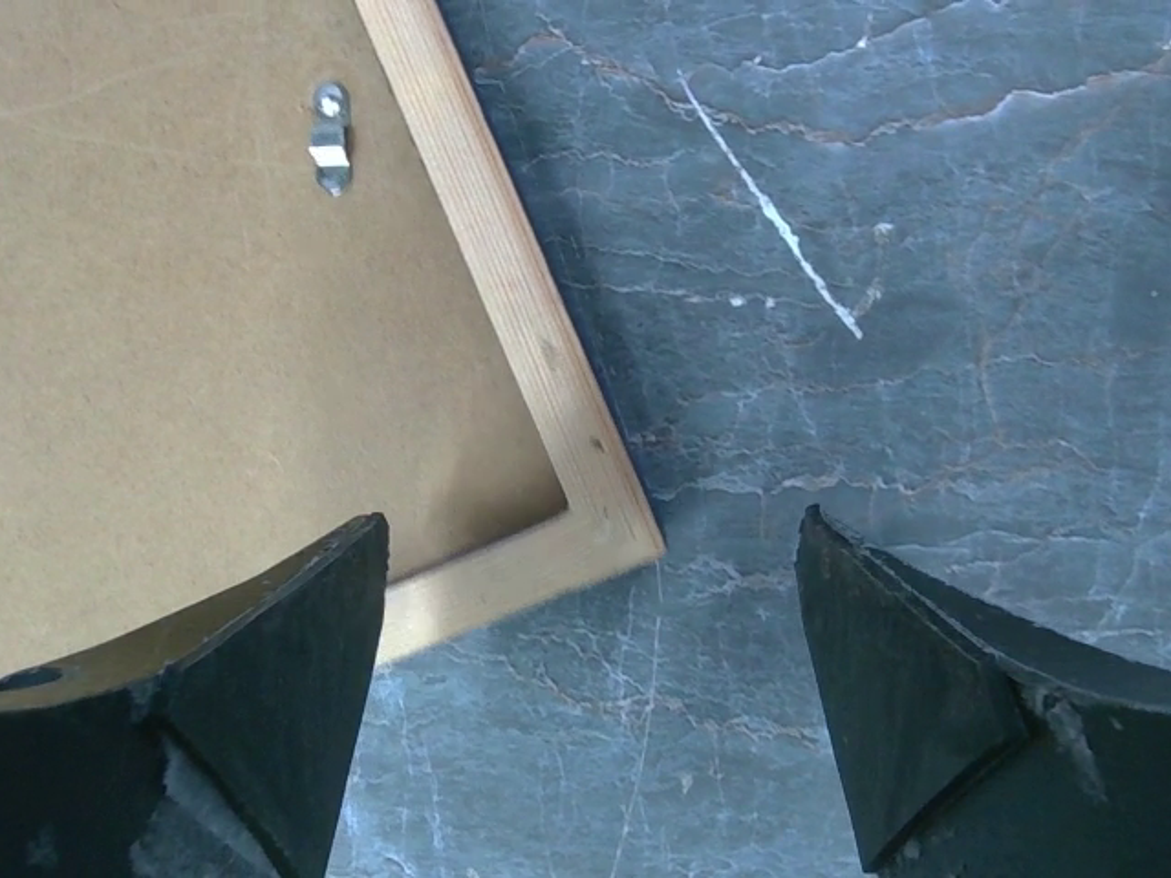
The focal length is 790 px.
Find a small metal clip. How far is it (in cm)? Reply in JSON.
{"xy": [332, 99], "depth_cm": 17.4}
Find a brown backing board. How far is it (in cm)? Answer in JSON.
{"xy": [180, 357], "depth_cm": 18.3}
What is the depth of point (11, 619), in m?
0.190
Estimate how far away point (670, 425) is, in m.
0.177
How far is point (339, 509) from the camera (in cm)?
18.2
